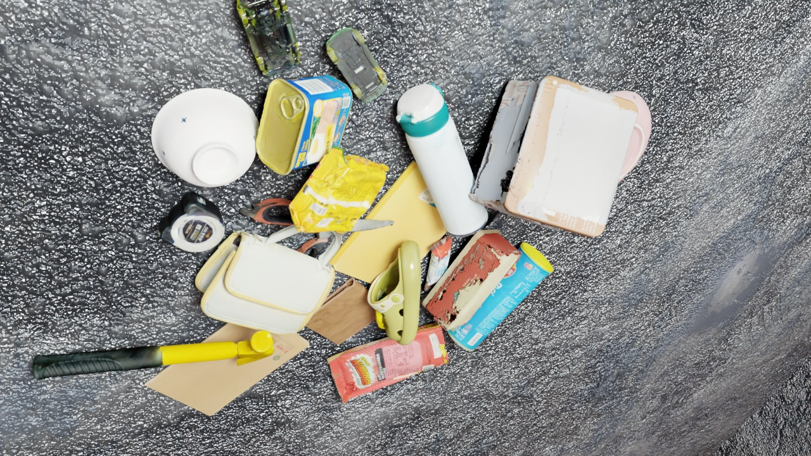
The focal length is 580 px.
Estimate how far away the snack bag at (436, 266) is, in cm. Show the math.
Edge pixels: (449, 234), (425, 291)
True span ≈ 9.9 cm
Apparent span = √((449 - 425)² + (291 - 234)²) = 62 px
Distance from the camera = focal length × true span / apparent span = 580 × 9.9 / 62 = 92.6 cm
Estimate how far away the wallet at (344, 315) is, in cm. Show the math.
Edge pixels: (313, 330), (366, 288)
True span ≈ 10.9 cm
Apparent span = √((366 - 313)² + (330 - 288)²) = 68 px
Distance from the camera = focal length × true span / apparent span = 580 × 10.9 / 68 = 93.0 cm
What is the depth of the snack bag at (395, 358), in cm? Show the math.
Edge pixels: (333, 380), (443, 338)
True span ≈ 21.0 cm
Apparent span = √((443 - 333)² + (380 - 338)²) = 118 px
Distance from the camera = focal length × true span / apparent span = 580 × 21.0 / 118 = 103.2 cm
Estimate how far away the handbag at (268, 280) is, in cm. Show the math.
Edge pixels: (194, 280), (334, 280)
True span ≈ 18.5 cm
Apparent span = 334 - 194 = 140 px
Distance from the camera = focal length × true span / apparent span = 580 × 18.5 / 140 = 76.6 cm
